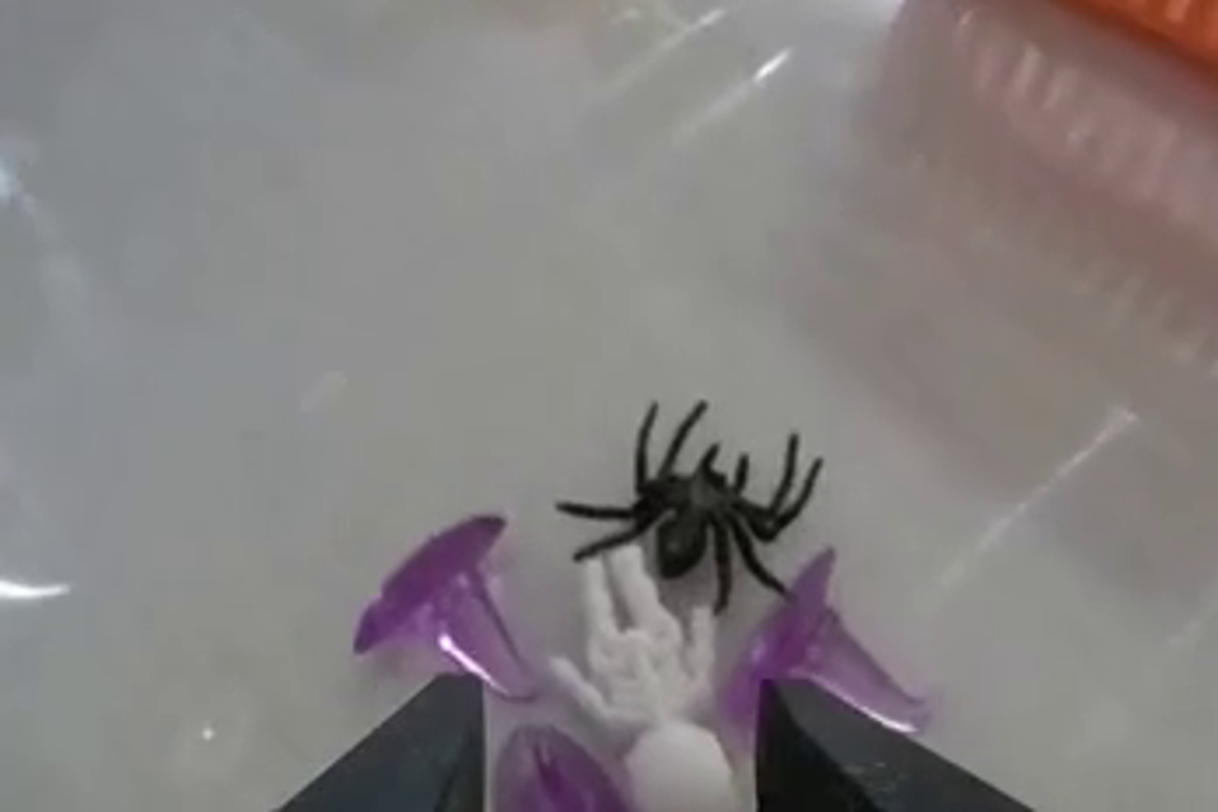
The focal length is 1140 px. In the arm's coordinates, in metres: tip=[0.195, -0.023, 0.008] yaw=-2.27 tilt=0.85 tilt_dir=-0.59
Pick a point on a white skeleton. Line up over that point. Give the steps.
White skeleton: at (652, 659)
Going straight down, the gripper lands at: (658, 808)
Error right in the image ≈ 0.000 m
Error up in the image ≈ 0.018 m
Image right, in the arm's axes = (cos(yaw), sin(yaw)) = (cos(-2.27), sin(-2.27)) = (-0.644, -0.765)
Image up, in the arm's axes = (-sin(yaw), cos(yaw)) = (0.765, -0.644)
Move = error right · image right + error up · image up = 0.000 · (-0.644, -0.765) + 0.018 · (0.765, -0.644) = (0.014, -0.012) m
Goal = tip + move = (0.195, -0.023) + (0.014, -0.012) = (0.209, -0.035) m
Distance to move = √(0.014² + (-0.012)²) = 0.018 m
Lined up before the move (within 0.02 m)? 0.018 < 0.02, so yes
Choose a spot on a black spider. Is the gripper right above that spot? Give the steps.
Black spider: at (691, 505)
Going straight down, the gripper lands at: (658, 808)
Error right in the image ≈ 0.006 m
Error up in the image ≈ 0.041 m
Image right, in the arm's axes = (cos(yaw), sin(yaw)) = (cos(-2.27), sin(-2.27)) = (-0.644, -0.765)
Image up, in the arm's axes = (-sin(yaw), cos(yaw)) = (0.765, -0.644)
Move = error right · image right + error up · image up = 0.006 · (-0.644, -0.765) + 0.041 · (0.765, -0.644) = (0.028, -0.031) m
Goal = tip + move = (0.195, -0.023) + (0.028, -0.031) = (0.223, -0.054) m
Distance to move = √(0.028² + (-0.031)²) = 0.042 m
Lined up (within 0.02 m)? 0.042 ≥ 0.02, so no
